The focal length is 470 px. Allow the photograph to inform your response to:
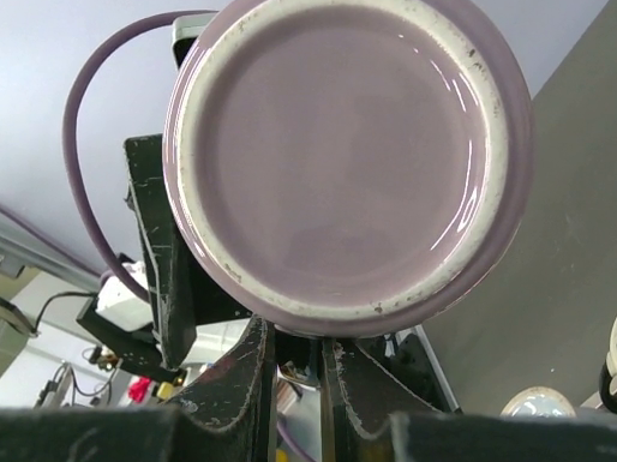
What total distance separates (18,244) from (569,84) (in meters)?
0.859

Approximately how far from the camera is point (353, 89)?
9.7cm

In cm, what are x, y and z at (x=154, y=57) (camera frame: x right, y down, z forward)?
(-21.7, -24.5, 67.5)

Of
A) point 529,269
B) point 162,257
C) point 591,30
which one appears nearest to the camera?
point 162,257

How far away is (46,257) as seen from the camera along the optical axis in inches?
30.95

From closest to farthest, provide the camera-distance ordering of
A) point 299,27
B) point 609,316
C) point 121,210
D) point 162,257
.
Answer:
point 299,27 < point 162,257 < point 609,316 < point 121,210

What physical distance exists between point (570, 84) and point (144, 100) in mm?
589

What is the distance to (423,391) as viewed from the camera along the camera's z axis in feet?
1.733

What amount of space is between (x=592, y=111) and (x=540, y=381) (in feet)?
1.078

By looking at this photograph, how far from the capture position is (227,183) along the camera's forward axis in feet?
0.337

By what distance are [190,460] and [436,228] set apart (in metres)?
0.078

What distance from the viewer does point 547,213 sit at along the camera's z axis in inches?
20.70

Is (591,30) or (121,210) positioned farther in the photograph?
(121,210)

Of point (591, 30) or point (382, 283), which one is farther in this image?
point (591, 30)

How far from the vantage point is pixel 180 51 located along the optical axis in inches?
9.66

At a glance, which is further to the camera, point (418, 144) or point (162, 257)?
point (162, 257)

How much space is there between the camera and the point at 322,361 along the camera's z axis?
100mm

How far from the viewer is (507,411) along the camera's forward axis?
1.040ft

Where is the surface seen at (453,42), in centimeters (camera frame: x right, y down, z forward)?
(2.8, -3.6, 9.0)

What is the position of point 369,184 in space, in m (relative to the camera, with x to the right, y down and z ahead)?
(0.013, -0.010, 0.100)

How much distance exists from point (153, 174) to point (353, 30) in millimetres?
163

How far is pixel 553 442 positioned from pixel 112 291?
51.9cm

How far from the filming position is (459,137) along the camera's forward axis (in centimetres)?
9.6
